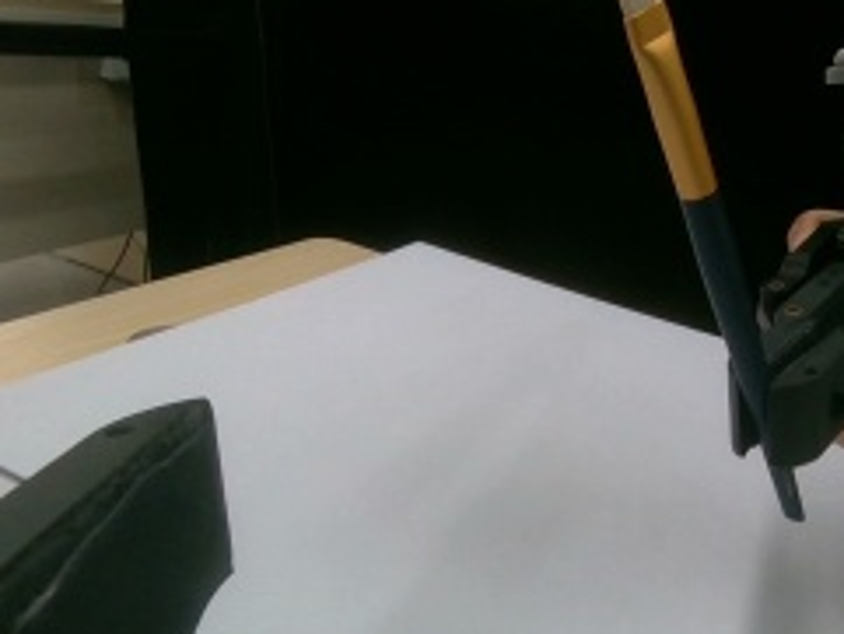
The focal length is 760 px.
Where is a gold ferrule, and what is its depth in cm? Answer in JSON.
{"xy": [649, 26], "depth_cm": 12.6}
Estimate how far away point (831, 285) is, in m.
0.229
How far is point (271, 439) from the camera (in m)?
0.362
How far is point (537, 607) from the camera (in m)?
0.291
